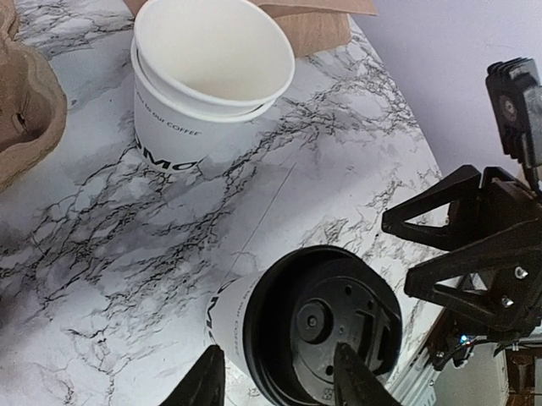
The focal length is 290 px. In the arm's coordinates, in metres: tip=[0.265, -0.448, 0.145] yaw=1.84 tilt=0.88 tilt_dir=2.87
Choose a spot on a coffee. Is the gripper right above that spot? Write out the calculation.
Coffee: at (309, 325)
Spot straight below the gripper: (255, 349)
Offset right in the picture ≈ 0.020 m
Offset up in the picture ≈ 0.010 m
Picture right, in the arm's axes = (cos(yaw), sin(yaw)) = (cos(1.84), sin(1.84)) = (-0.266, 0.964)
Picture up, in the arm's axes = (-sin(yaw), cos(yaw)) = (-0.964, -0.266)
Move = offset right * picture right + offset up * picture up = 0.020 * (-0.266, 0.964) + 0.010 * (-0.964, -0.266) = (-0.015, 0.017) m
Goal = tip + move = (0.265, -0.448) + (-0.015, 0.017) = (0.250, -0.431) m
Distance to move = sqrt((-0.015)^2 + 0.017^2) = 0.023 m
Lined up (within 0.02 m)? 0.023 >= 0.02, so no
